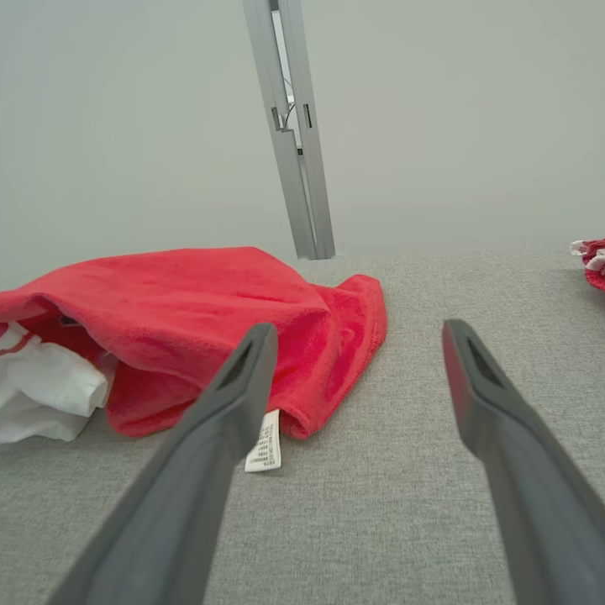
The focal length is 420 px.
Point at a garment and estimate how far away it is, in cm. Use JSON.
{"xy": [140, 318], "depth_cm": 21.3}
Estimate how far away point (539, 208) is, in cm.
70.5
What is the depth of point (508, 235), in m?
0.733
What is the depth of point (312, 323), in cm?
26.7
